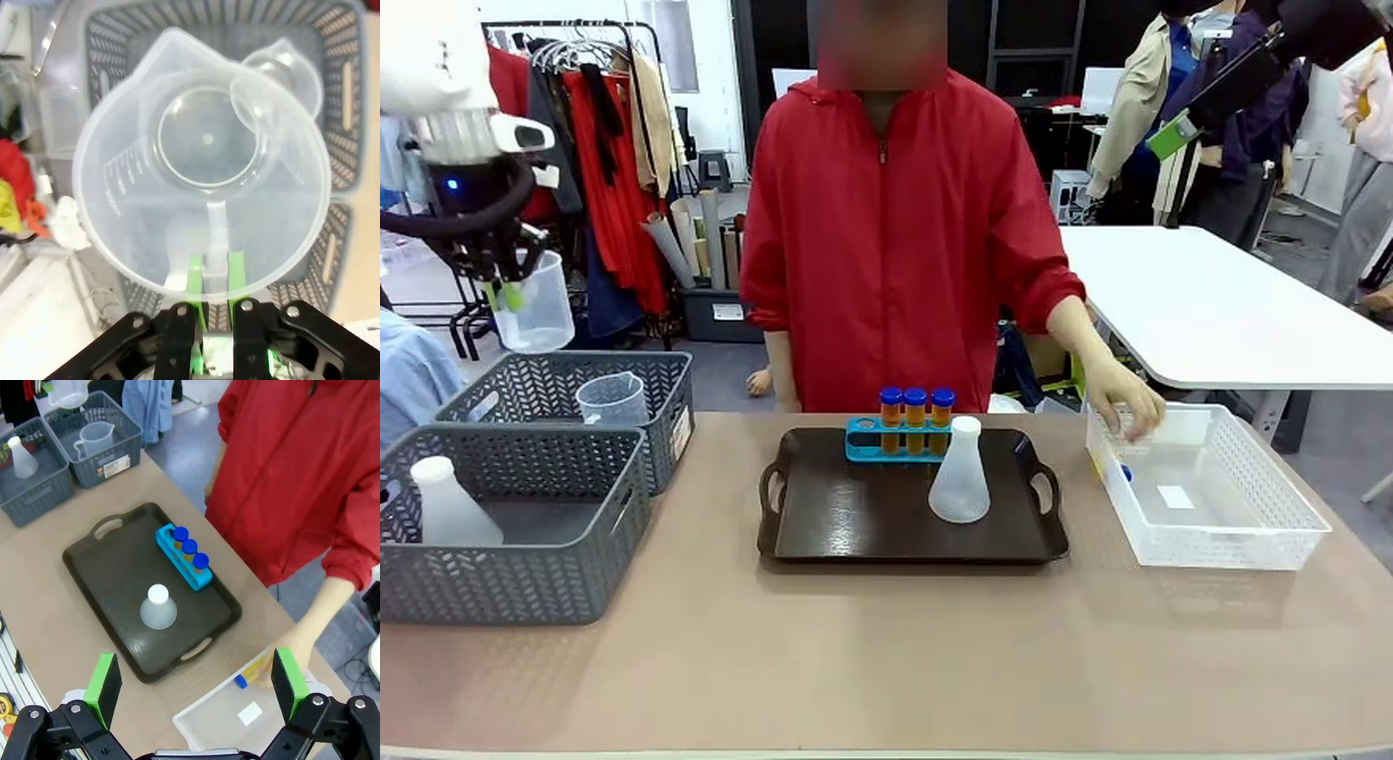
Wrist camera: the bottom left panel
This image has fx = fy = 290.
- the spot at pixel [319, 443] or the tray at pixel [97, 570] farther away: the tray at pixel [97, 570]
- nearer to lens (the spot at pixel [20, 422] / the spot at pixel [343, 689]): the spot at pixel [343, 689]
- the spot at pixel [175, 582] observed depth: 27 in
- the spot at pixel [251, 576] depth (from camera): 28 in
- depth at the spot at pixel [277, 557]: 27 in
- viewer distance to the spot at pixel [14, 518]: 27 in
